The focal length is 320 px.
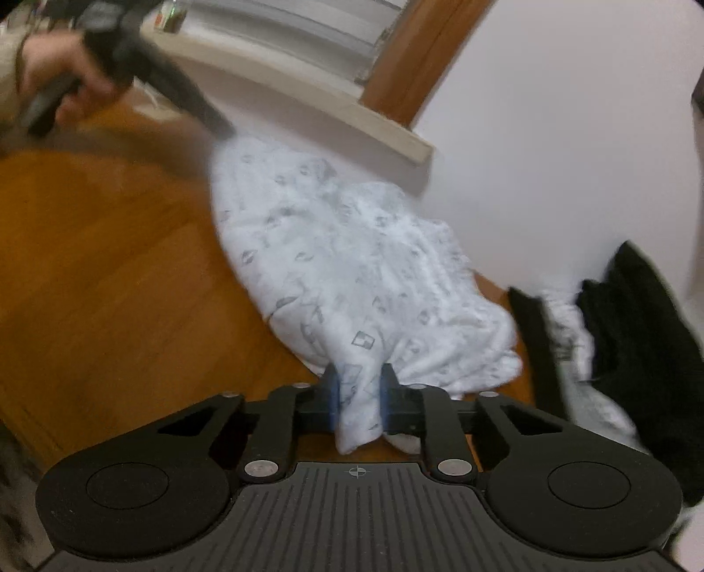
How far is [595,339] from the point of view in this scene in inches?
13.29

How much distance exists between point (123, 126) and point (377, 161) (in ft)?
1.168

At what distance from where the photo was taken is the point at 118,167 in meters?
0.243

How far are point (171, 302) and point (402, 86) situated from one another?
1.203 ft

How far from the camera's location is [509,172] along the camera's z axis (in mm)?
394

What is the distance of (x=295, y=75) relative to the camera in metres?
0.368

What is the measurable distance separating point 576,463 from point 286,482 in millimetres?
58

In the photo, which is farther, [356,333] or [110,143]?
[110,143]

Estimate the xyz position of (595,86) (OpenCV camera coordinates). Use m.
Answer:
(0.326, -0.280, 0.298)

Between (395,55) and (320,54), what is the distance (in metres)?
0.165

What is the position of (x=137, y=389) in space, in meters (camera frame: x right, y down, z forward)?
(-0.110, 0.050, 0.128)

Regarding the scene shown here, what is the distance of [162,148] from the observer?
30.6 cm

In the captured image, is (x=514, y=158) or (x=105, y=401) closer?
(x=105, y=401)

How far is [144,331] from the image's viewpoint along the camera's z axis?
15.3 cm

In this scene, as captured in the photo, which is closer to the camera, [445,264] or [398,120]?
[445,264]

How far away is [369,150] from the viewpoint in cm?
42.2

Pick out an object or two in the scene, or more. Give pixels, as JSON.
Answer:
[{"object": "white printed garment", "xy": [352, 264]}]

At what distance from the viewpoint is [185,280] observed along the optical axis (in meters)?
0.195
